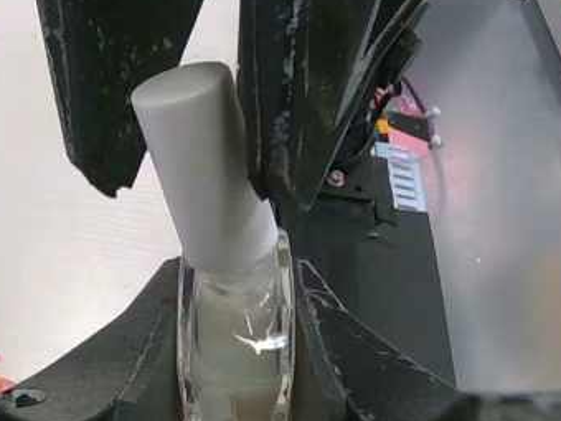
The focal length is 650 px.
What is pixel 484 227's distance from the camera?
55.6 cm

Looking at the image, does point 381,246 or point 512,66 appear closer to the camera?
point 381,246

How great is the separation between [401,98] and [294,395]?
52.8 centimetres

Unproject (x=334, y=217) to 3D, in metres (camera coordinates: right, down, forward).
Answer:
(0.042, 0.005, 0.518)

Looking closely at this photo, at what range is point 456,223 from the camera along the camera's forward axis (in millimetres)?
550

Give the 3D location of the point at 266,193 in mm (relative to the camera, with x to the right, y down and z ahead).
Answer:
(-2, -2, 89)

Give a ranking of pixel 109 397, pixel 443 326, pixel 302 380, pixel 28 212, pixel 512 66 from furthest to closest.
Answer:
pixel 512 66 → pixel 443 326 → pixel 28 212 → pixel 302 380 → pixel 109 397

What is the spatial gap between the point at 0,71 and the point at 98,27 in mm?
478

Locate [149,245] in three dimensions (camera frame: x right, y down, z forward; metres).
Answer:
(-0.095, 0.025, 0.467)

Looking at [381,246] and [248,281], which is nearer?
[248,281]

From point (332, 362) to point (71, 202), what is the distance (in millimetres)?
412

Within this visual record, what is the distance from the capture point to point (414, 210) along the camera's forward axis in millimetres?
543

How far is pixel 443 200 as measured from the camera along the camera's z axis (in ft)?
1.840

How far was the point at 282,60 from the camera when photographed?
7.8cm

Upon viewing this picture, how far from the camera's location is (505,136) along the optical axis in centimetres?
62.8

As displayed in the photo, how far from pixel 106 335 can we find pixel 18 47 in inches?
19.99

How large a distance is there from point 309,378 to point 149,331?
2.6 centimetres

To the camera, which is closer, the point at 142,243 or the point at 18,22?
the point at 142,243

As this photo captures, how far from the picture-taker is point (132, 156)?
0.355 ft

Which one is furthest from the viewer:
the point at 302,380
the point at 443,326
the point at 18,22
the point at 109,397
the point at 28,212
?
the point at 18,22

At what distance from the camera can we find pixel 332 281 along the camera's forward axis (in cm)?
48.5

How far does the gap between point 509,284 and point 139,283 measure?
292 mm

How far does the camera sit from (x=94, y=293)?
1.430 ft
